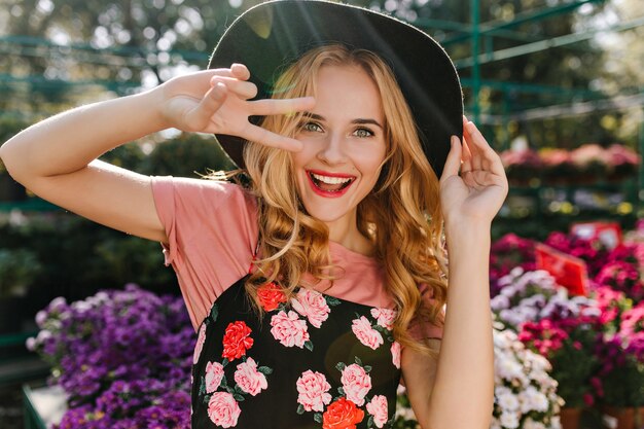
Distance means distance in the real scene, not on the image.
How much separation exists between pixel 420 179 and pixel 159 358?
1.45m

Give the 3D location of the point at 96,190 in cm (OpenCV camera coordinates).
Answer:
(-52, -5, 135)

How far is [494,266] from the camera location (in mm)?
3553

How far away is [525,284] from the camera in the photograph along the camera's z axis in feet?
9.11

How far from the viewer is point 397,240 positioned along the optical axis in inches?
71.1

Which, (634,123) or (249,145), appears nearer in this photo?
(249,145)

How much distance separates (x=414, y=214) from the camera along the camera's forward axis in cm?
182

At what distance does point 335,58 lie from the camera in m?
1.60

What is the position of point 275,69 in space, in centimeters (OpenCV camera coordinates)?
(-13, -41, 164)

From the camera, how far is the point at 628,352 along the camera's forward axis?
7.64 ft

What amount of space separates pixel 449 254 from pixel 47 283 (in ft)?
14.3

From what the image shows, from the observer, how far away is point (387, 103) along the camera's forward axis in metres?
1.61

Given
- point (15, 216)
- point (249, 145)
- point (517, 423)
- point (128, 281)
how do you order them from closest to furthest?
point (249, 145)
point (517, 423)
point (128, 281)
point (15, 216)

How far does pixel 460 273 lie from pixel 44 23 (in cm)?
2173

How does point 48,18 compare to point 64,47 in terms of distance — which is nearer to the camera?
point 64,47

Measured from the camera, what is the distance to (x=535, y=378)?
80.0 inches

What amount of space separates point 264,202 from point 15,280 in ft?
11.6

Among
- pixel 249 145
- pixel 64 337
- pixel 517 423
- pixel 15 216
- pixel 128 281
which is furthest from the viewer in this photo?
pixel 15 216

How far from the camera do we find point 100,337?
267 centimetres

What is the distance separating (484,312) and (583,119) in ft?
80.0

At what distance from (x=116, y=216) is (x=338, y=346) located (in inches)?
24.8

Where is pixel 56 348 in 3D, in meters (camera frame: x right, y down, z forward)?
(-1.28, 0.64, 2.80)

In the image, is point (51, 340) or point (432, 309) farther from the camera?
point (51, 340)
